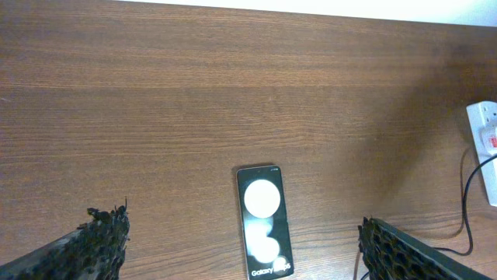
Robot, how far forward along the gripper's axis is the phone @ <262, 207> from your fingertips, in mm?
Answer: Close to 229 millimetres.
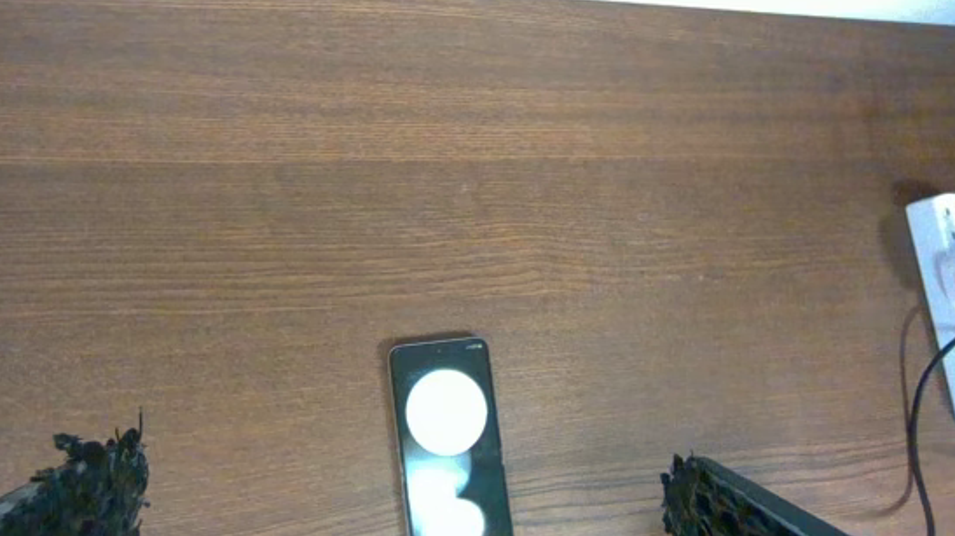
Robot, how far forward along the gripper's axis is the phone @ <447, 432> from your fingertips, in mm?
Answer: Close to 229 millimetres.
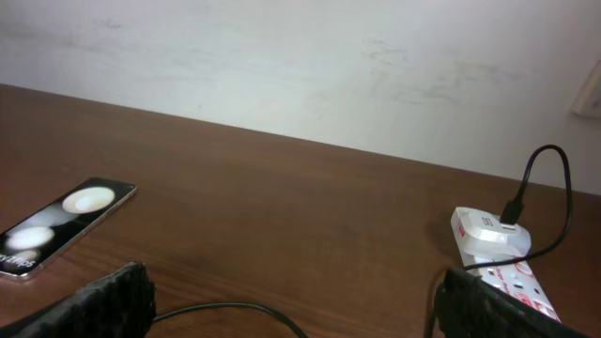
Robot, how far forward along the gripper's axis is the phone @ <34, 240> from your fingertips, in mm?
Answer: Close to 181 millimetres.
